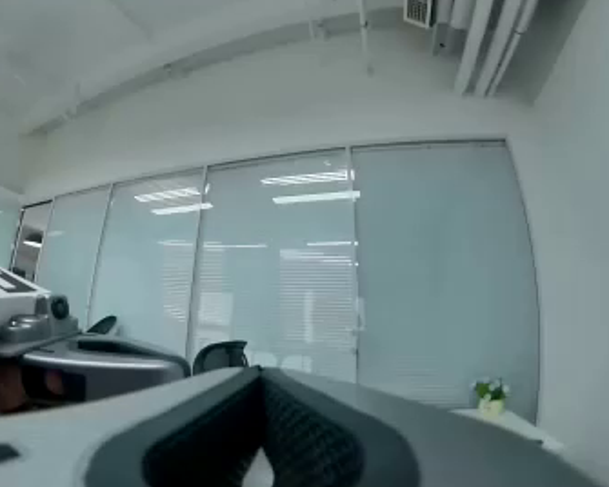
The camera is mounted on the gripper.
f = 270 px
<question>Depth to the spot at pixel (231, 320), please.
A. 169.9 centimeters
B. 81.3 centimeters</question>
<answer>A. 169.9 centimeters</answer>
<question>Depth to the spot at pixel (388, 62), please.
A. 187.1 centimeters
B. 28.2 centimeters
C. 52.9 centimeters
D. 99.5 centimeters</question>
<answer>A. 187.1 centimeters</answer>
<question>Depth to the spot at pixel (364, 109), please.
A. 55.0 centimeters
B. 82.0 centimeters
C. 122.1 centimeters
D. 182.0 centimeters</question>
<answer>D. 182.0 centimeters</answer>
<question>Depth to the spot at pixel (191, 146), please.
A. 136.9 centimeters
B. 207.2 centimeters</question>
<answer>B. 207.2 centimeters</answer>
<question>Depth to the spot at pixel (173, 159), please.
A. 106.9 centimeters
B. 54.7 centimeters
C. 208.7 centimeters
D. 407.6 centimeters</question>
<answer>C. 208.7 centimeters</answer>
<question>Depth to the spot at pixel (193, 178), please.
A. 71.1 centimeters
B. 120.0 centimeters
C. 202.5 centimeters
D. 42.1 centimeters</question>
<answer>C. 202.5 centimeters</answer>
